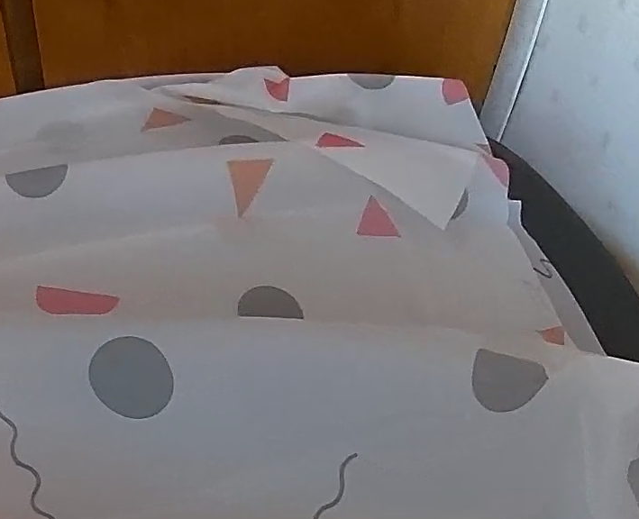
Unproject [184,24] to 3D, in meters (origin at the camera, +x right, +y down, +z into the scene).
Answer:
(-0.076, -0.160, 0.341)

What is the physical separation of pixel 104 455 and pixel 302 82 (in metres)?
0.24

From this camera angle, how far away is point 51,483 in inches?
6.66

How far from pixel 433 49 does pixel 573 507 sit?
35.9 cm

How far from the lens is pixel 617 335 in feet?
1.03

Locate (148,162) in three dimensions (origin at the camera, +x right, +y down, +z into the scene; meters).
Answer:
(-0.080, -0.049, 0.260)

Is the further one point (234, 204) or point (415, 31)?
point (415, 31)

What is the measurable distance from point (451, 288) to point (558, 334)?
0.232 feet

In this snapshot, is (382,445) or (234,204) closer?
(382,445)

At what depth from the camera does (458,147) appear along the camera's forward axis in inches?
12.90

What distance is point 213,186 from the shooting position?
27.1cm

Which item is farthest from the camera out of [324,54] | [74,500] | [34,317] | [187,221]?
[324,54]

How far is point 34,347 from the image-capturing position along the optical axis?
0.18 m

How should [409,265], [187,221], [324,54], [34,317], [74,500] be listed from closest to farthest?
[74,500] → [34,317] → [187,221] → [409,265] → [324,54]

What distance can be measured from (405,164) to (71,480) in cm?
23.2

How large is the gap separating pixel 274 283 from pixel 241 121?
0.350 feet

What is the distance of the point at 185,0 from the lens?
13.01 inches

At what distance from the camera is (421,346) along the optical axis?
7.48 inches

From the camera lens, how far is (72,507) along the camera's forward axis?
0.17 m

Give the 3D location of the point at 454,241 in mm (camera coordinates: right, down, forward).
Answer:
(76, -13, 308)

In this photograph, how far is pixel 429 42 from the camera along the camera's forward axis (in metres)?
0.43

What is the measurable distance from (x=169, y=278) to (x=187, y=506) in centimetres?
10.9

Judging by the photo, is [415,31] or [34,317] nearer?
[34,317]
